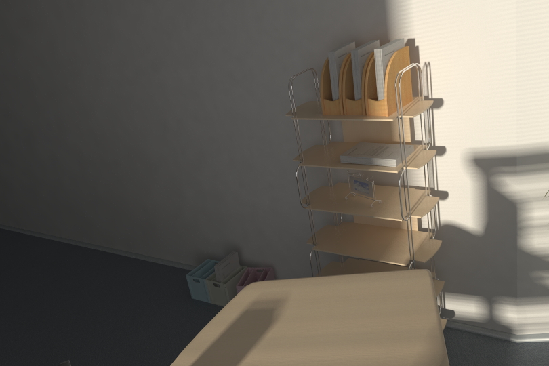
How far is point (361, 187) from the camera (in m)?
3.075
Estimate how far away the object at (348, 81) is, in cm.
286.7
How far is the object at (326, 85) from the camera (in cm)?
294.0
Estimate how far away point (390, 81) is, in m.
2.731
